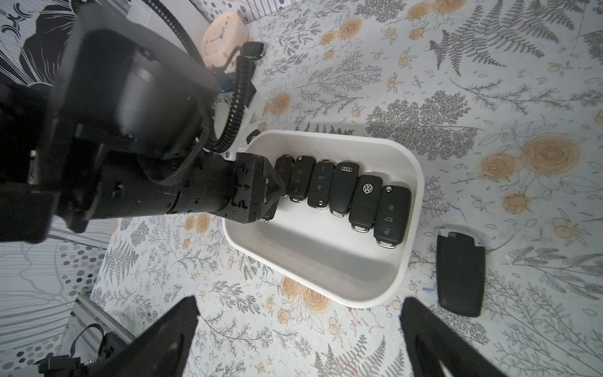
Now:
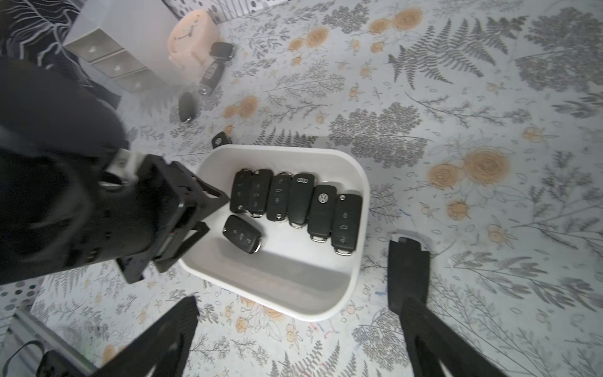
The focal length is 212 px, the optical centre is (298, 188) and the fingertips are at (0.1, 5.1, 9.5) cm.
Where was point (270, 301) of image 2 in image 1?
[314, 284]
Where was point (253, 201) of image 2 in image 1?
[293, 187]
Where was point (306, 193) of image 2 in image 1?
[350, 182]
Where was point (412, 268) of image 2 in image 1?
[465, 264]
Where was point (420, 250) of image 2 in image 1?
[473, 245]
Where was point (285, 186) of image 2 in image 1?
[328, 174]
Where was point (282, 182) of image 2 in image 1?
[324, 169]
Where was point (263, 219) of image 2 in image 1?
[303, 205]
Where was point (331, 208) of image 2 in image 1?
[376, 199]
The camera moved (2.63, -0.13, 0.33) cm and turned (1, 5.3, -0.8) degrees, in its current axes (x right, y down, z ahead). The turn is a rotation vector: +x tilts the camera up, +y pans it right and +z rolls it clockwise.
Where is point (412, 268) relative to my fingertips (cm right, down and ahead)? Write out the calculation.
Match in image 1: (465, 264)
Lens distortion: small
Corrected for the turn = (465, 264) rotated by (-1, -5.3, 0.8) degrees = (435, 265)
Disparity in x = 435 - 412 = 23 px
Pixels from centre = 435 - 298 = 137 px
Depth = (focal length · move right - pixels from centre · move ahead) / disparity = (212 · 2.63 - 137 · 0.33) / 23 = (557.56 - 45.21) / 23 = 512.35 / 23 = 22.3 cm
Right of the camera ≈ 12.1 cm
Down from the camera ≈ 7.9 cm
Offset = (right, down, depth) - fingertips = (12.1, 7.9, 22.3) - (0.1, 5.1, 9.5) = (12.0, 2.8, 12.8) cm
Would closing now pinch that exact spot? no
